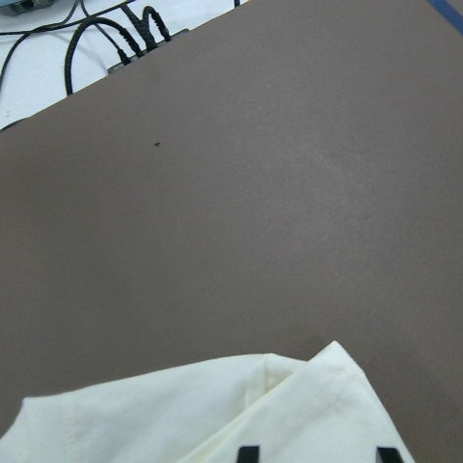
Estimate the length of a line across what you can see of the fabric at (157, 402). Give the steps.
Real span ≈ 19.1 cm
Edge pixels: (22, 402), (380, 402)
Span in pixels = 380 − 22 = 358 px
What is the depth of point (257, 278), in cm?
25.2
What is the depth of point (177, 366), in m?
0.240
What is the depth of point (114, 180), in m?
0.294
